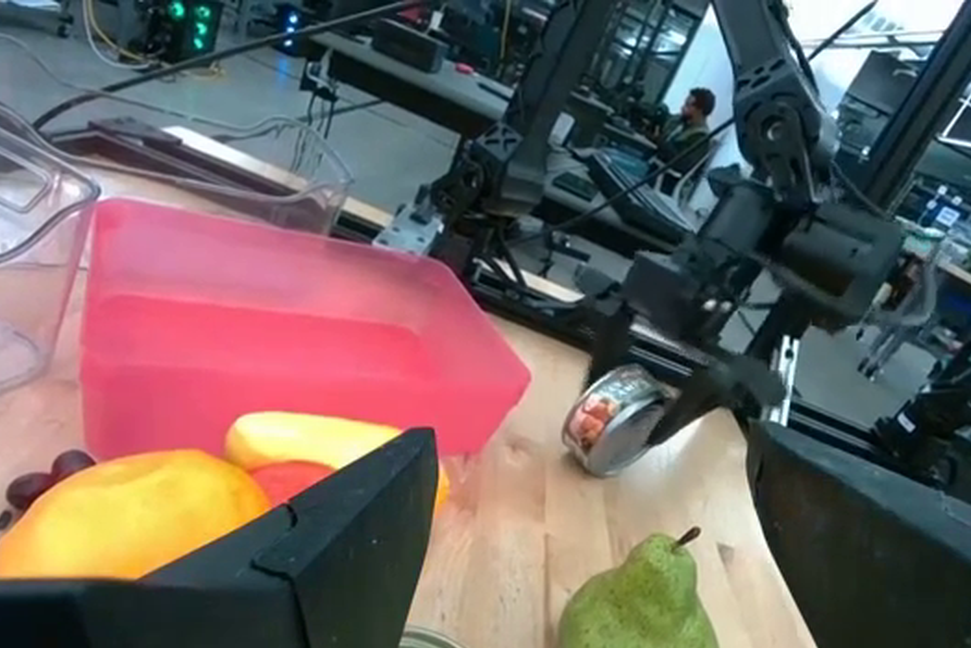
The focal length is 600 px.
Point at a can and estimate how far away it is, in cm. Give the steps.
Pixel: (614, 415)
Edge pixels: (577, 459), (655, 381)
Size in pixels = sqrt((655 - 577)^2 + (459 - 381)^2) = 110 px
Actual size ≈ 8.1 cm
Distance = focal length * actual size / size in pixels = 600 * 8.1 / 110 = 44.2 cm
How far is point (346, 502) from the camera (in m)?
0.07
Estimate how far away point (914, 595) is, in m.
0.07
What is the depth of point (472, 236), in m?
0.63
